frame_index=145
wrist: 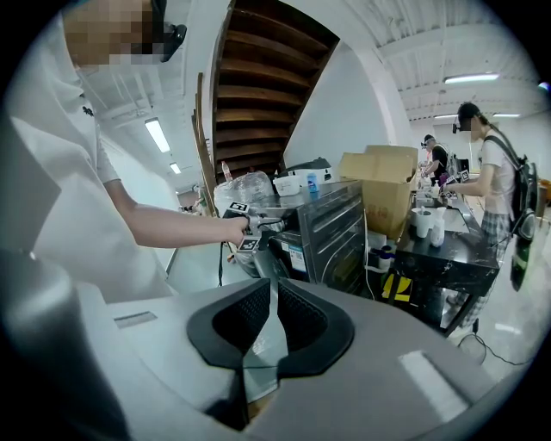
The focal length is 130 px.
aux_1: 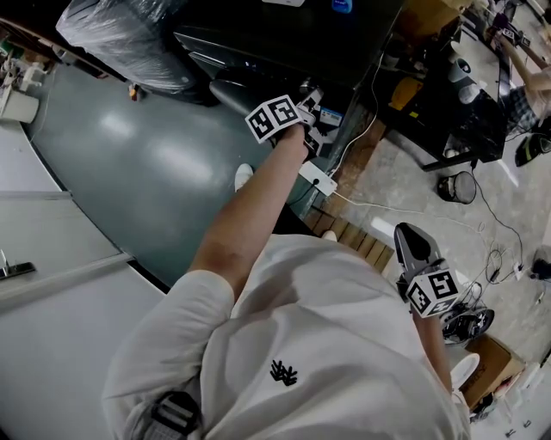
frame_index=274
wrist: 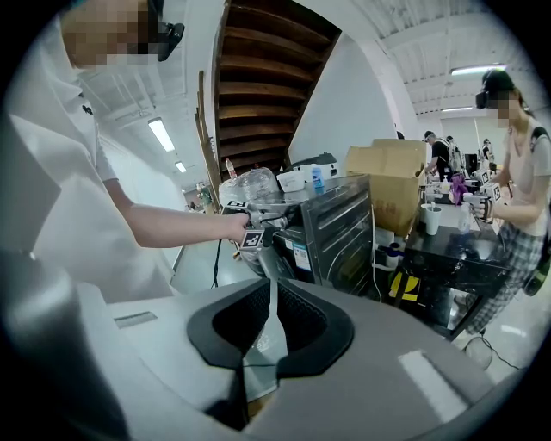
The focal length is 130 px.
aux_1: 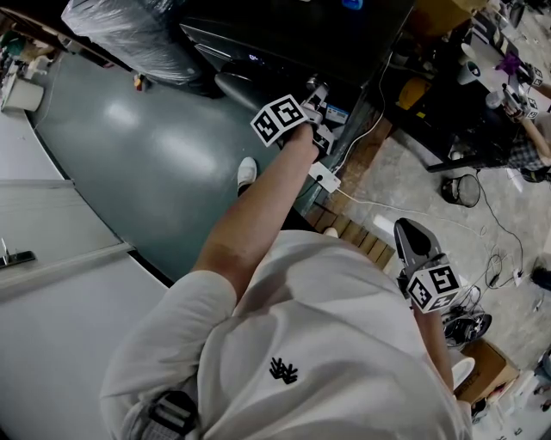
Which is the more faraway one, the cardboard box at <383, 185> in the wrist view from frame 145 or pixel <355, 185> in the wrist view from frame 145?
cardboard box at <383, 185> in the wrist view from frame 145
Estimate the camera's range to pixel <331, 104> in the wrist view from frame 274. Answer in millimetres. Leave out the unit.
1273
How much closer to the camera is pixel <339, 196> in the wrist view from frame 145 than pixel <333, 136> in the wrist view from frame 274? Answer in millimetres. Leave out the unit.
950
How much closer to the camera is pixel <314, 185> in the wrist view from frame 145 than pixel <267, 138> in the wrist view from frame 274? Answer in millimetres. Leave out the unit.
1289
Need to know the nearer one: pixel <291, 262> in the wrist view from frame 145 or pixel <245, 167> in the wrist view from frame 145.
pixel <291, 262> in the wrist view from frame 145
